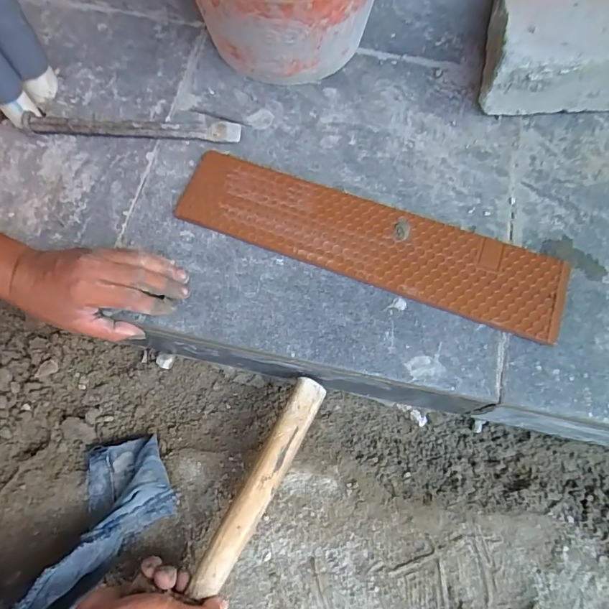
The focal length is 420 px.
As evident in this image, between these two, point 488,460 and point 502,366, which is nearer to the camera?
point 502,366

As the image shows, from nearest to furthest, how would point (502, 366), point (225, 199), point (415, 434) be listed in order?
point (502, 366) < point (225, 199) < point (415, 434)

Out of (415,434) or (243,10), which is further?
(415,434)

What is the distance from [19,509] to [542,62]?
701 mm

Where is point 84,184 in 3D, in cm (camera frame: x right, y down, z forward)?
(-24.3, -13.2, 46.5)

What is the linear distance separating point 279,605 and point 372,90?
0.57m

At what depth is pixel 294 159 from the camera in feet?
1.57

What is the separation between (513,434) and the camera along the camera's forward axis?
497 mm

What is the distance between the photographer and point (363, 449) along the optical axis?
0.47m

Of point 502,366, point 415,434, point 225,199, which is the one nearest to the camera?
point 502,366

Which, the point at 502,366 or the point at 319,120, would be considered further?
the point at 319,120

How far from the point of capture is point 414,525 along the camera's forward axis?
435mm

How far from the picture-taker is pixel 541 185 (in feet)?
1.55

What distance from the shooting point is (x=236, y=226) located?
1.442 feet

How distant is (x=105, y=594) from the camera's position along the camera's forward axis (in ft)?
1.15

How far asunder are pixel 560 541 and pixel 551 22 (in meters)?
0.54

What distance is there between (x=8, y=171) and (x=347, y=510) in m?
0.52

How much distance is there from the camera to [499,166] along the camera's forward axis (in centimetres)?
47.9

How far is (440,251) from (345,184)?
0.13 m

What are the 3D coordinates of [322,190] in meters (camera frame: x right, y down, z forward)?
(0.019, -0.122, 0.453)

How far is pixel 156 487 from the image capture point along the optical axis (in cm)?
41.2

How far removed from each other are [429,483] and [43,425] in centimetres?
43.9

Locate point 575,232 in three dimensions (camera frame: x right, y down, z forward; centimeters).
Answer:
(29.1, -7.8, 45.2)
